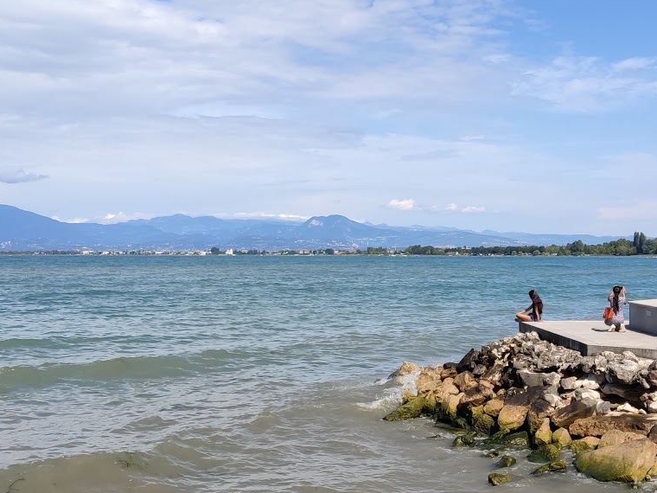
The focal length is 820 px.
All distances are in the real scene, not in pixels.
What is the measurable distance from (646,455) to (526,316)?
12355mm

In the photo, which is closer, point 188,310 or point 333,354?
point 333,354

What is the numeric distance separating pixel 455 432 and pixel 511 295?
4410cm

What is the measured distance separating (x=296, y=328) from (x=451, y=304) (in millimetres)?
16480

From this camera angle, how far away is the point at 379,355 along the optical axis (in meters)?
27.1

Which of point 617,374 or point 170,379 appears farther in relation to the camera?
point 170,379

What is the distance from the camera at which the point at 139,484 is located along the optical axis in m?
12.8

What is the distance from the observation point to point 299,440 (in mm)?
15433

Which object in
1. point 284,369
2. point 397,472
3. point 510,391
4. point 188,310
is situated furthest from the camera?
point 188,310

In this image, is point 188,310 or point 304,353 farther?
point 188,310

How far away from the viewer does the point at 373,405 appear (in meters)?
18.5

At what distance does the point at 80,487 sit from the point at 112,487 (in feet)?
1.46

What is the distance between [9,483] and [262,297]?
4474cm

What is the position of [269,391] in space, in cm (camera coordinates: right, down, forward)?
(-141, 357, 2039)

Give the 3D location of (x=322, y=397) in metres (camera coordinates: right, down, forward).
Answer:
(-0.13, 3.60, 19.60)

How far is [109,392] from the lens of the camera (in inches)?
820

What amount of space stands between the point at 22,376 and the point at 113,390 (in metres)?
3.07

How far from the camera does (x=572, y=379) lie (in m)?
16.0

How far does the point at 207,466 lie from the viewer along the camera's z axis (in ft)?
45.1

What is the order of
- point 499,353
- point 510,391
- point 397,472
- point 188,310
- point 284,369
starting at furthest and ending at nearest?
point 188,310 > point 284,369 > point 499,353 > point 510,391 > point 397,472

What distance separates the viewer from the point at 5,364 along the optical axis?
24.6 m

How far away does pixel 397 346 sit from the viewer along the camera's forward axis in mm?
29303

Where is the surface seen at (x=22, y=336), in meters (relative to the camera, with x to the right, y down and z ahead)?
(-11.17, 3.36, 32.03)
